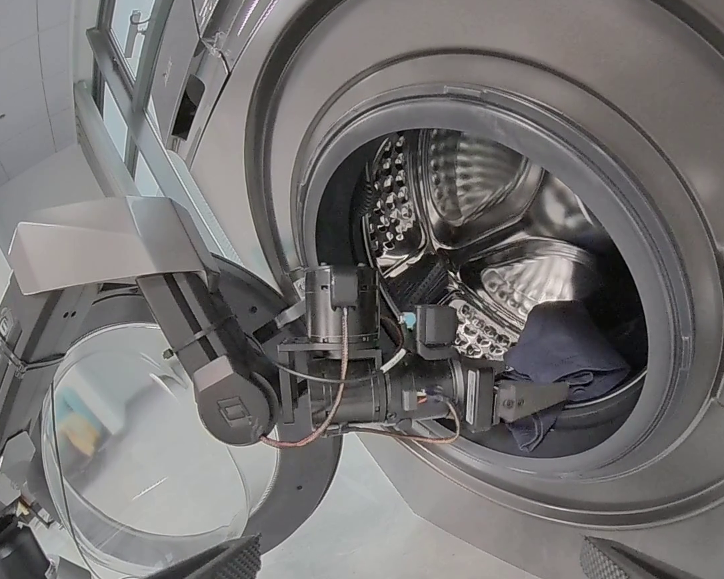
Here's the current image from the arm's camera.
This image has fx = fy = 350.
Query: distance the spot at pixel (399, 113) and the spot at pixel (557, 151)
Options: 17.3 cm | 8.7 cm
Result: 8.7 cm
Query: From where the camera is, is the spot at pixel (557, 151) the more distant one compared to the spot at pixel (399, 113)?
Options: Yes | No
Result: No
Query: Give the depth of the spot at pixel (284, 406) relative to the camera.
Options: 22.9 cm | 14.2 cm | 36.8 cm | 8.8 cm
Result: 22.9 cm
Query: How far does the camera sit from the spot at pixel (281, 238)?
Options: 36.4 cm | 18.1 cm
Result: 36.4 cm
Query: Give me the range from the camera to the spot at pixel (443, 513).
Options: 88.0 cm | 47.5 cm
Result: 47.5 cm
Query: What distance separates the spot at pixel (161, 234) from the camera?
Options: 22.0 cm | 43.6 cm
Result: 22.0 cm
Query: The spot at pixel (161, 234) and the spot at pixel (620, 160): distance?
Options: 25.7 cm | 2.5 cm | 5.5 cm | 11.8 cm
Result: 25.7 cm
